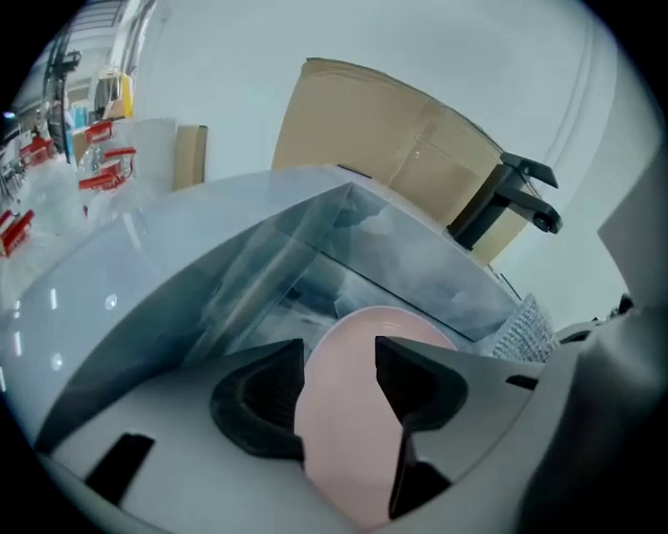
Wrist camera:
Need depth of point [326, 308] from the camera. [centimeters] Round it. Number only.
19
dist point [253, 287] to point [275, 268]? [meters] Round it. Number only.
0.02
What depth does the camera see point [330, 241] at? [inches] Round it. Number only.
10
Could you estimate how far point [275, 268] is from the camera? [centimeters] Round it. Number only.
11
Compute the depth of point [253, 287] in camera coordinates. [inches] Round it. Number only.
4
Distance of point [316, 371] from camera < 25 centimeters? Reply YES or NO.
YES
